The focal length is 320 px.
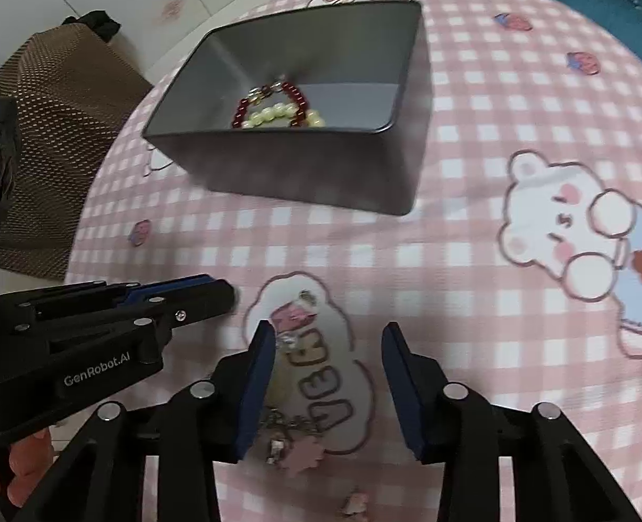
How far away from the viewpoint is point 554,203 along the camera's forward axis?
132 mm

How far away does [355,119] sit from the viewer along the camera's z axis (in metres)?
0.186

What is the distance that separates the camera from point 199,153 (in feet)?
0.503

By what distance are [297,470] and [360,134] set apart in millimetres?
149

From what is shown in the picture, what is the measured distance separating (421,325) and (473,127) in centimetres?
11.5

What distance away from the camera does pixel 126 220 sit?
0.782 ft

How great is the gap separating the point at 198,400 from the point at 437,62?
0.229 meters

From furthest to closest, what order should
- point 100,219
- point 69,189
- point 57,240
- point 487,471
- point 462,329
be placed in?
point 57,240, point 69,189, point 100,219, point 462,329, point 487,471

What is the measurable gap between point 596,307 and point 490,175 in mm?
88

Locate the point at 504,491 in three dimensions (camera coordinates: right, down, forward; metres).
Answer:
(0.084, 0.108, 0.103)

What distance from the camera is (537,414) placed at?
0.210ft

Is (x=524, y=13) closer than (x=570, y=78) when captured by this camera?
No

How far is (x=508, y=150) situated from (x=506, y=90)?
0.159ft

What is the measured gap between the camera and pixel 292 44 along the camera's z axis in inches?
6.71

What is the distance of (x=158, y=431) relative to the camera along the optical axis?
0.222 ft

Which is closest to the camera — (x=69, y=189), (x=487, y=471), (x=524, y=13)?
(x=487, y=471)

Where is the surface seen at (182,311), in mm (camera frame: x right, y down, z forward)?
(-62, 23, 135)

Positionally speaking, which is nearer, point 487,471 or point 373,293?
point 487,471

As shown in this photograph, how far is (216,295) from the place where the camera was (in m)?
0.157

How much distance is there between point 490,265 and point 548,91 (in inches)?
5.03

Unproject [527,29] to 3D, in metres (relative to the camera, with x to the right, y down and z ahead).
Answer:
(0.159, -0.177, 0.162)

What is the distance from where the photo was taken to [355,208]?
6.61 inches

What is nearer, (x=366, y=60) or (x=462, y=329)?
(x=462, y=329)
